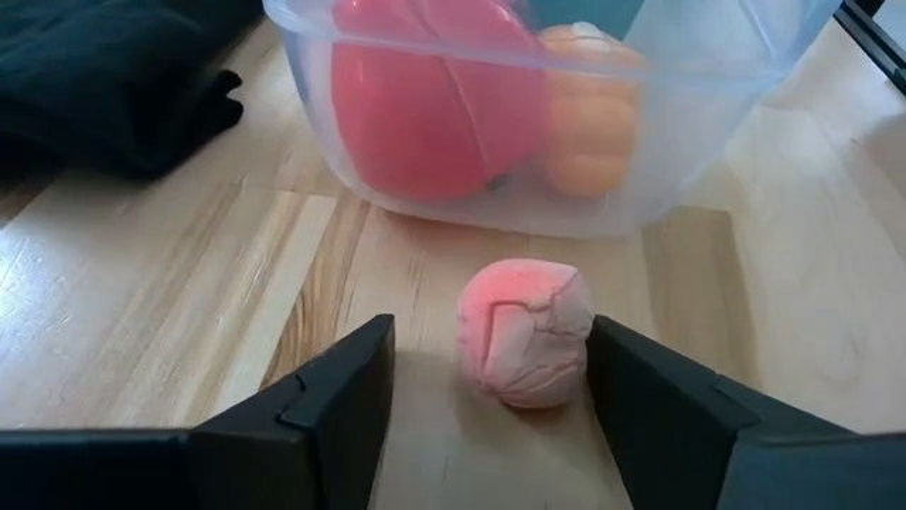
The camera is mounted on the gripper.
Input: If the robot picked up the pink toy fruit at pixel (527, 316), which horizontal direction would it need to carry it to reach the black cloth at pixel (115, 104)?
A: left
B: right
Output: A
Input: With the pink toy fruit at pixel (527, 316) as the fixed target, is the black cloth at pixel (115, 104) moved down or up in the image?
A: up
B: down
Output: B
Input: Will moving the gripper forward by 90 mm undershoot the black cloth at pixel (115, 104) at the fingertips?
A: Yes
B: No
Output: B
